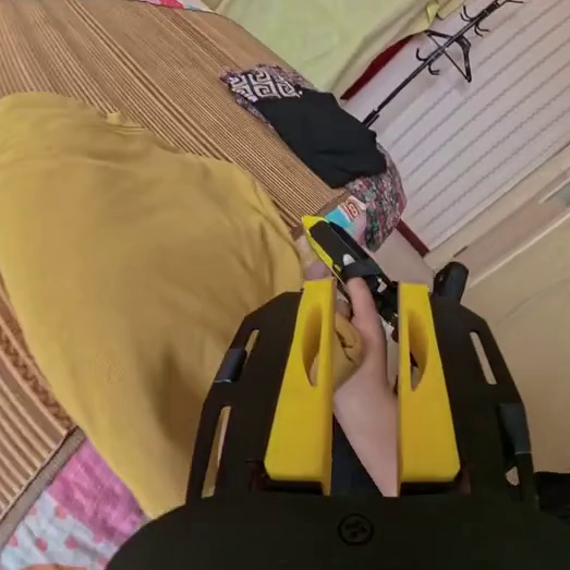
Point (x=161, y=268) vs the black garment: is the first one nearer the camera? yep
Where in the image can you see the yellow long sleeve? (x=126, y=268)
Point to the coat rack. (x=464, y=33)
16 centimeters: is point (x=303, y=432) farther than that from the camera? nope
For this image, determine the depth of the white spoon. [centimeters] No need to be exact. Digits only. not found
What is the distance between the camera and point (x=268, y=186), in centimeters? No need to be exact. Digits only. 50
